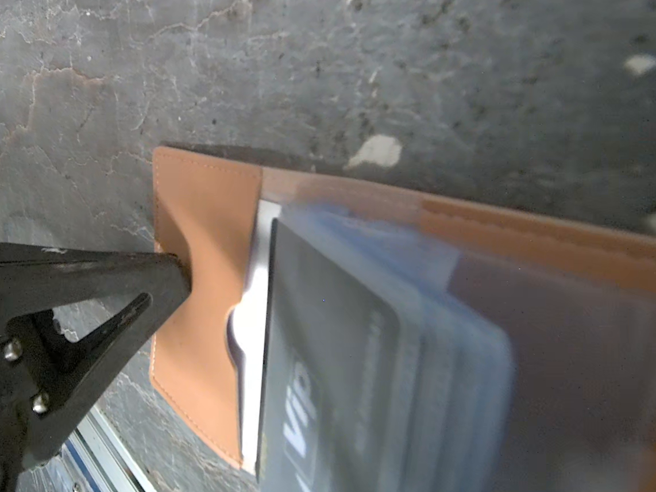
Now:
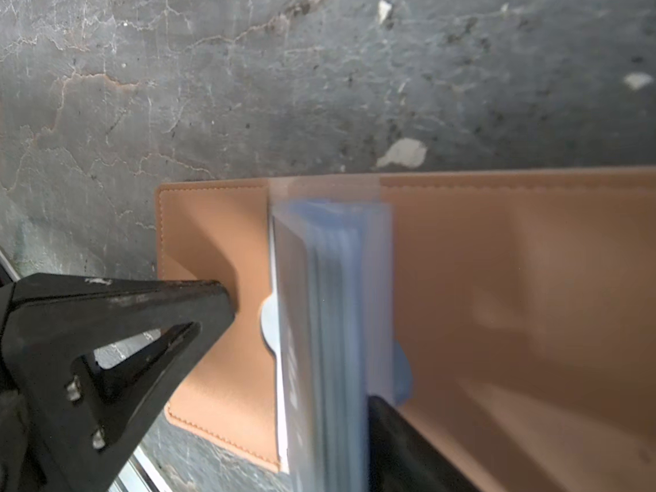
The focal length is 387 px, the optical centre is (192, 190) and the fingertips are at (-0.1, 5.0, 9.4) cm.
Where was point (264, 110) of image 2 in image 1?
[230, 104]
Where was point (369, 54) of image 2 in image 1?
[336, 40]
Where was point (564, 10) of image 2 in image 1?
out of view
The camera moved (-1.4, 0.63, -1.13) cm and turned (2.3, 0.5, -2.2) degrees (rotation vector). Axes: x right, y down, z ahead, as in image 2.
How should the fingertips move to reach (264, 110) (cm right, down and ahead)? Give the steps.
In image 1: (230, 104)
Lens distortion: small
Corrected for the turn = (230, 104) rotated by (-2.3, -0.5, 2.2) degrees = (229, 122)
Parallax in x = 229 - 264 = -35 px
Pixels from centre = 229 - 192 = 37 px
Depth = (focal length * move right - pixels from centre * move ahead) / parallax = (387 * (-1.4) - 37 * (-1.13)) / (-35) = (-541.8 - (-41.81)) / (-35) = -499.99 / (-35) = 14.3 cm
Right of the camera ≈ 2.7 cm
Down from the camera ≈ -2.8 cm
From the fingertips = (right, down, depth) - fingertips = (2.7, -2.8, 14.3) - (-0.1, 5.0, 9.4) = (2.8, -7.8, 4.9) cm
Between the fingers? no
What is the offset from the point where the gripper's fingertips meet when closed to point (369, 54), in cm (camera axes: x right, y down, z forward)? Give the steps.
In image 1: (336, 40)
Lens distortion: small
Corrected for the turn = (336, 40) rotated by (-2.3, -0.5, 2.2) degrees = (335, 63)
Parallax in x = 335 - 369 = -34 px
Pixels from centre = 335 - 192 = 143 px
Depth = (focal length * move right - pixels from centre * move ahead) / parallax = (387 * (-1.4) - 143 * (-1.13)) / (-34) = (-541.8 - (-161.59)) / (-34) = -380.21 / (-34) = 11.2 cm
Right of the camera ≈ 5.1 cm
Down from the camera ≈ -3.7 cm
From the fingertips = (right, down, depth) - fingertips = (5.1, -3.7, 11.2) - (-0.1, 5.0, 9.4) = (5.2, -8.7, 1.8) cm
Between the fingers? no
